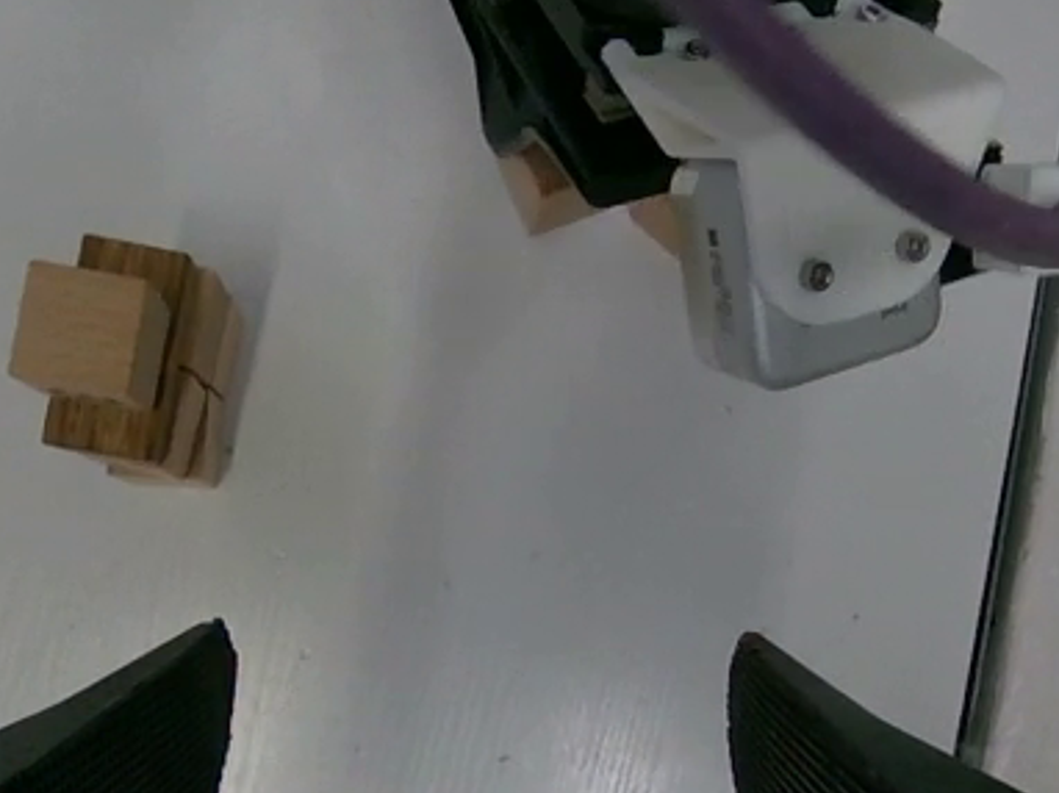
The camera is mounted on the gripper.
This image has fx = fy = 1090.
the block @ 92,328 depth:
27 centimeters.
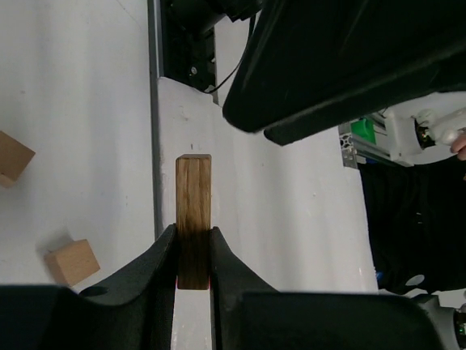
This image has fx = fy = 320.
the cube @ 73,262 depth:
26 centimeters.
